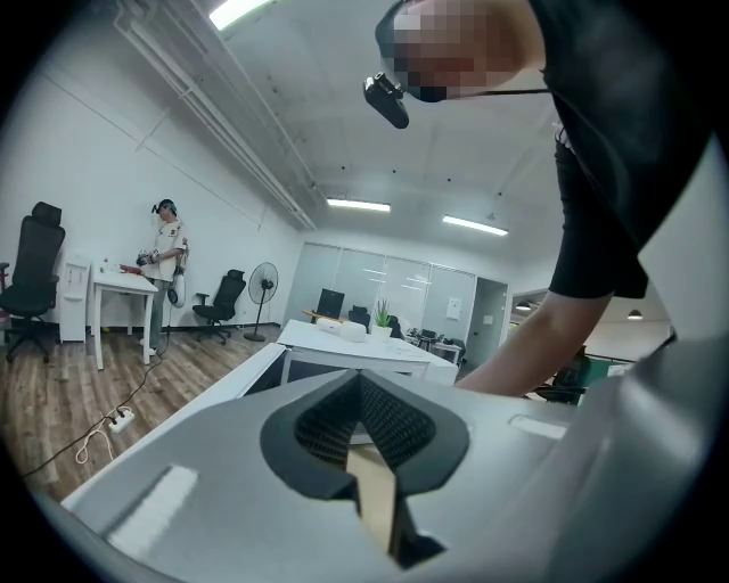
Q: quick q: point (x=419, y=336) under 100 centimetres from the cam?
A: No
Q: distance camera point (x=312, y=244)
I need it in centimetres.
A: 444.4 centimetres
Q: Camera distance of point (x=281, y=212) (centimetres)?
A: 361.7 centimetres
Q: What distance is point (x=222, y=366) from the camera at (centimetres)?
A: 161.4 centimetres
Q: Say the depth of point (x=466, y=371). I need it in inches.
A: 146.7 inches
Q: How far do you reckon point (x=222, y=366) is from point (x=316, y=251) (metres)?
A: 3.422 metres
